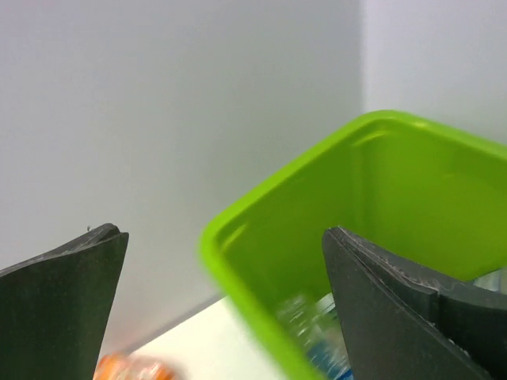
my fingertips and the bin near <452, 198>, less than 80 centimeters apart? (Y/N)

Y

